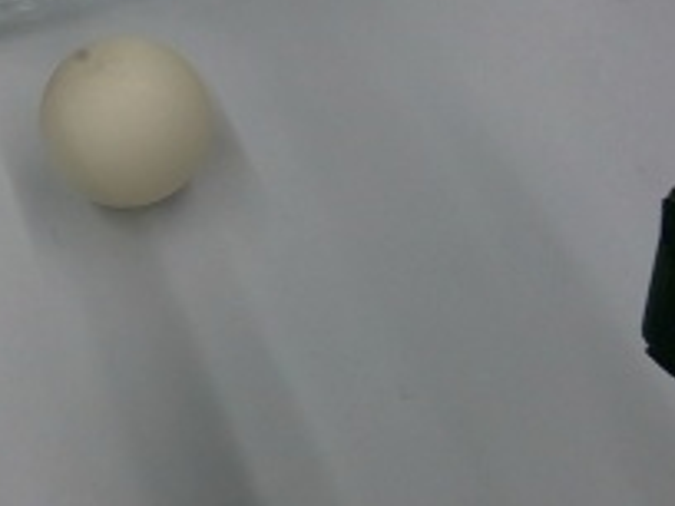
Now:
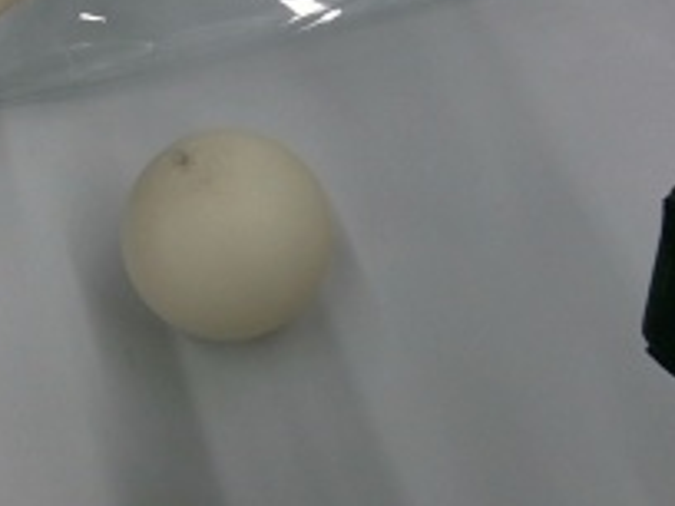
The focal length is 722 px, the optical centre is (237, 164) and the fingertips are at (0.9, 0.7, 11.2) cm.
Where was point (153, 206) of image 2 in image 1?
[59, 92]
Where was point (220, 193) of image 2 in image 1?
[111, 73]
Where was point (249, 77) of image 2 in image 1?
[152, 12]
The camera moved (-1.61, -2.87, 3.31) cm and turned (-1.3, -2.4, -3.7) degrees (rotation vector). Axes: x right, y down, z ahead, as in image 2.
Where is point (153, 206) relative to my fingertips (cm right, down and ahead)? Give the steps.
In image 1: (59, 92)
Lens distortion: small
Without the rotation = (59, 92) rotated by (1.3, 2.4, 3.7) degrees = (96, 66)
Disparity in y = 66 - 206 = -140 px
Pixels from centre = 66 - 164 = -98 px
Depth = (focal length × move down - pixels from centre × move ahead) / disparity = (722 × (-2.87) - (-98) × 3.31) / (-140) = (-2072.14 - (-324.38)) / (-140) = -1747.76 / (-140) = 12.5 cm
Right of the camera = (x - centre x) × depth / focal length = (153 - 237) × 12.5 / 722 = -1.5 cm
Down from the camera = (y - centre y) × depth / focal length = (206 - 164) × 12.5 / 722 = 0.7 cm
From the fingertips = (right, down, depth) - fingertips = (-1.5, 0.7, 12.5) - (0.9, 0.7, 11.2) = (-2.4, 0.0, 1.3) cm
Between the fingers? maybe
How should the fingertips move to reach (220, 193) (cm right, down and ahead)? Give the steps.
In image 1: (111, 73)
Lens distortion: small
Without the rotation = (111, 73) rotated by (1.3, 2.4, 3.7) degrees = (148, 50)
Disparity in y = 50 - 193 = -143 px
Pixels from centre = 50 - 164 = -114 px
Depth = (focal length × move down - pixels from centre × move ahead) / disparity = (722 × (-2.87) - (-114) × 3.31) / (-143) = (-2072.14 - (-377.34)) / (-143) = -1694.8 / (-143) = 11.9 cm
Right of the camera = (x - centre x) × depth / focal length = (220 - 237) × 11.9 / 722 = -0.3 cm
Down from the camera = (y - centre y) × depth / focal length = (193 - 164) × 11.9 / 722 = 0.5 cm
From the fingertips = (right, down, depth) - fingertips = (-0.3, 0.5, 11.9) - (0.9, 0.7, 11.2) = (-1.2, -0.2, 0.7) cm
Between the fingers? maybe
